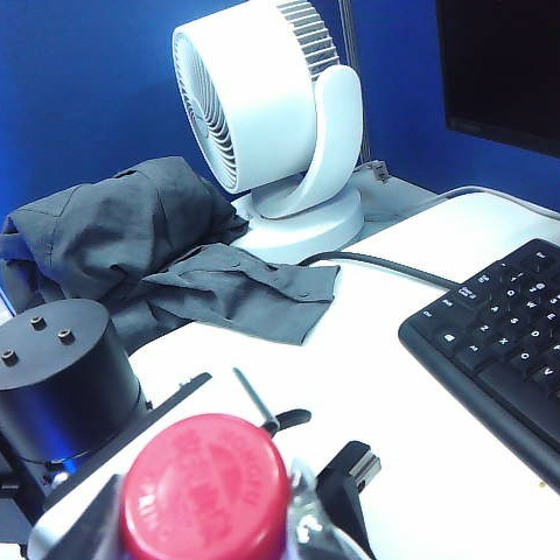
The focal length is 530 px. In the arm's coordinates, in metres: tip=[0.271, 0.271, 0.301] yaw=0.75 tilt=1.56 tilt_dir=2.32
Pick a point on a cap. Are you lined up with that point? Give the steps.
Cap: pixel (205, 483)
Going straight down, the gripper lands at: (206, 484)
Offset right in the picture ≈ 0.001 m
Offset up in the picture ≈ -0.004 m
Picture right, in the arm's axes = (cos(yaw), sin(yaw)) = (cos(0.75), sin(0.75)) = (0.732, 0.682)
Picture up, in the arm's axes = (-sin(yaw), cos(yaw)) = (-0.682, 0.732)
Move = offset right × picture right + offset up × picture up = 0.001 × (0.732, 0.682) + (-0.004) × (-0.682, 0.732) = (0.003, -0.002) m
Goal = tip + move = (0.271, 0.271) + (0.003, -0.002) = (0.274, 0.269) m
Distance to move = √(0.003² + (-0.002)²) = 0.004 m
Lined up (within 0.02 m)? 0.004 < 0.02, so yes
